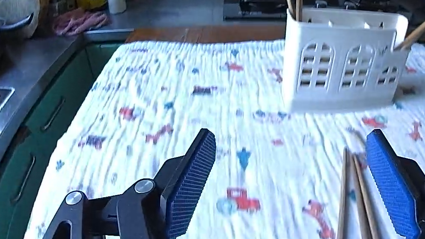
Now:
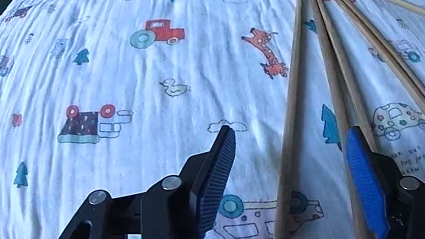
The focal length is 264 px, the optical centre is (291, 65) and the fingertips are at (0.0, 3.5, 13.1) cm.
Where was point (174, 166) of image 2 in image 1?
out of view
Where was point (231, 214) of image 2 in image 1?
out of view
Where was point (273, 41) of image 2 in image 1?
[325, 211]
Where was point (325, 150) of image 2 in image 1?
out of view
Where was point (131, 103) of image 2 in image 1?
out of view
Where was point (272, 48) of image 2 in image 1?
[325, 217]
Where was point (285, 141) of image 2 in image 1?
out of view
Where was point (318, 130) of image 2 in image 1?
out of view
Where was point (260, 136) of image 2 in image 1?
out of view
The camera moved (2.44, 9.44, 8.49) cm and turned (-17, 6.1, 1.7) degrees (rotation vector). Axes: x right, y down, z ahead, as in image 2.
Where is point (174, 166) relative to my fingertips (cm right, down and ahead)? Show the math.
Match in image 1: out of view, so can't triangulate
Estimated depth: about 12.3 cm
Right of the camera: about -6.2 cm
Down from the camera: about 5.3 cm
Offset = (right, down, depth) - fingertips = (-6.2, 5.3, 12.3) - (0.0, 3.5, 13.1) = (-6.2, 1.8, -0.8) cm
Between the fingers? no
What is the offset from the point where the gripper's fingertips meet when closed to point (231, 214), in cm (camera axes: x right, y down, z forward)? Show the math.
Match in image 1: out of view, so can't triangulate
Estimated depth: about 11.2 cm
Right of the camera: about -2.9 cm
Down from the camera: about 7.3 cm
Offset = (right, down, depth) - fingertips = (-2.9, 7.3, 11.2) - (0.0, 3.5, 13.1) = (-2.9, 3.8, -1.9) cm
Between the fingers? no
